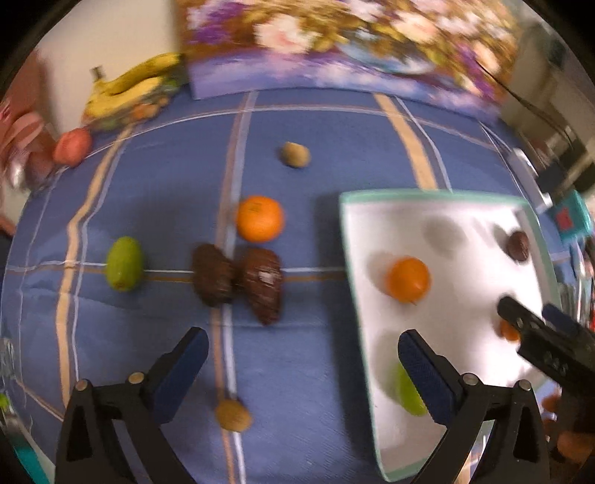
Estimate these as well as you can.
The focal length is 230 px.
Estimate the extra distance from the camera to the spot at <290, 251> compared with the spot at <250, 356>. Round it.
1 inch
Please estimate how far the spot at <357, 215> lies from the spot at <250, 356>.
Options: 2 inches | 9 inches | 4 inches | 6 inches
6 inches
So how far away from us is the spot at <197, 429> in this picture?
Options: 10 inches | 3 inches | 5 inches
5 inches
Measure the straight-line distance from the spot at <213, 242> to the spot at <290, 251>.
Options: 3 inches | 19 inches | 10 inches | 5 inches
3 inches
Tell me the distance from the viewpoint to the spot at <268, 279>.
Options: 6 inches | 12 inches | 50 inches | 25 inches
6 inches
